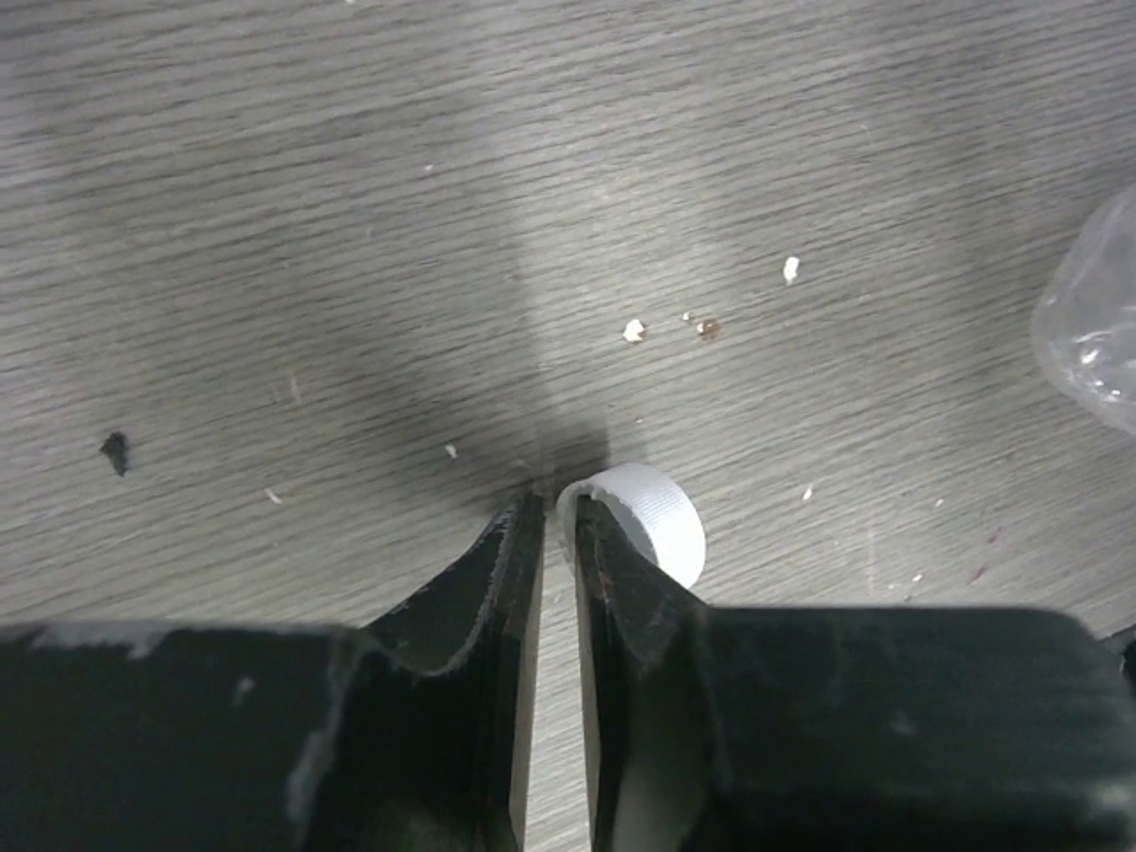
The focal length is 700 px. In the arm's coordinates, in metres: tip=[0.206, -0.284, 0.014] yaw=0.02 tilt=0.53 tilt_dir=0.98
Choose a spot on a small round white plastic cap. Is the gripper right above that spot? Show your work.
Small round white plastic cap: at (645, 501)
Where the gripper would land: (546, 503)
Error right in the picture ≈ 0.013 m
Error up in the picture ≈ 0.010 m
Picture right, in the arm's axes = (cos(yaw), sin(yaw)) = (cos(0.02), sin(0.02)) = (1.000, 0.020)
Picture up, in the arm's axes = (-sin(yaw), cos(yaw)) = (-0.020, 1.000)
Move = error right * picture right + error up * picture up = 0.013 * (1.000, 0.020) + 0.010 * (-0.020, 1.000) = (0.013, 0.010) m
New position = tip + move = (0.206, -0.284) + (0.013, 0.010) = (0.219, -0.274) m
Distance to move = sqrt(0.013^2 + 0.010^2) = 0.016 m
Lined up (within 0.02 m)? 0.016 < 0.02, so yes
